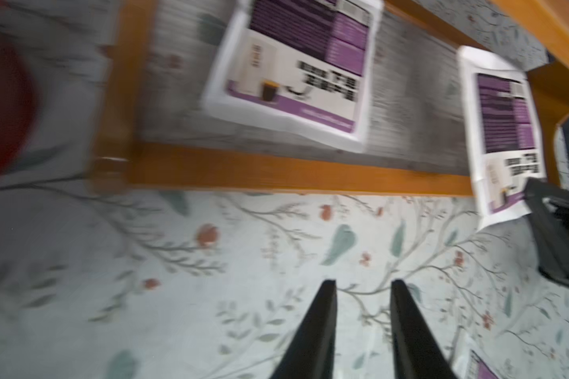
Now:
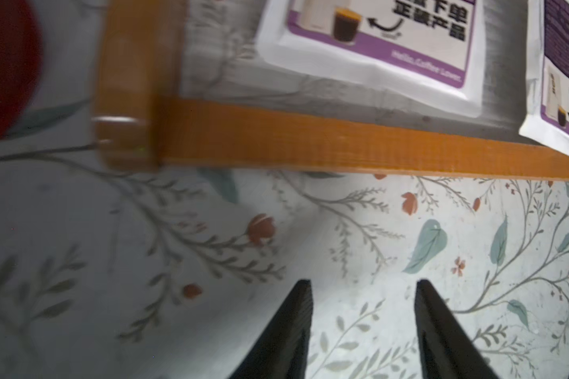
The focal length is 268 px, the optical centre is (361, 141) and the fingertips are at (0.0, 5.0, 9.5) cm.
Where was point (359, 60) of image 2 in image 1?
[278, 114]
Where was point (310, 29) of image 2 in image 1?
[243, 93]
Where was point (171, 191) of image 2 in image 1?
[136, 208]
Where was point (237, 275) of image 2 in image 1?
[187, 270]
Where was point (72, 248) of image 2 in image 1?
[55, 254]
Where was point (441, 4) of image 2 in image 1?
[338, 76]
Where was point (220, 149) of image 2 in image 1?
[179, 177]
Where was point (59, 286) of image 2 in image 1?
[44, 283]
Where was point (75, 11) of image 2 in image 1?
[61, 77]
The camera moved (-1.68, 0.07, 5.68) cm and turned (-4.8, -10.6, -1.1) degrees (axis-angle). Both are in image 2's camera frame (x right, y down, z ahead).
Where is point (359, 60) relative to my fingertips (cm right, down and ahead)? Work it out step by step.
Match in image 1: (278, 114)
Lens distortion: small
Corrected for the turn = (278, 114) rotated by (4.8, 10.6, 1.1) degrees = (330, 91)
Parallax in y = 91 − 60 = 31 px
Pixels from centre = 91 − 141 = -50 px
Depth = (focal length × move down − pixels from centre × move ahead) / parallax = (268 × 0.07 − (-50) × 5.68) / 31 = (18.76 − (-284)) / 31 = 302.76 / 31 = 9.8 cm
Right of the camera ≈ -0.1 cm
Down from the camera ≈ -2.7 cm
From the fingertips = (right, down, depth) − fingertips = (-0.1, -2.7, 9.8) − (0.0, 5.0, 9.5) = (-0.1, -7.7, 0.3) cm
Between the fingers? no
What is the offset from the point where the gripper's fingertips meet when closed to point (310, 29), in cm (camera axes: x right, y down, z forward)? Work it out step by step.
Match in image 1: (243, 93)
Lens distortion: small
Corrected for the turn = (243, 93) rotated by (4.8, 10.6, 1.1) degrees = (298, 71)
Parallax in y = 71 − 29 = 42 px
Pixels from centre = 71 − 141 = -70 px
Depth = (focal length × move down − pixels from centre × move ahead) / parallax = (268 × 0.07 − (-70) × 5.68) / 42 = (18.76 − (-397.6)) / 42 = 416.36 / 42 = 9.9 cm
Right of the camera ≈ -1.9 cm
Down from the camera ≈ -3.9 cm
From the fingertips = (right, down, depth) − fingertips = (-1.9, -3.9, 9.9) − (0.0, 5.0, 9.5) = (-1.9, -8.9, 0.4) cm
Between the fingers? no
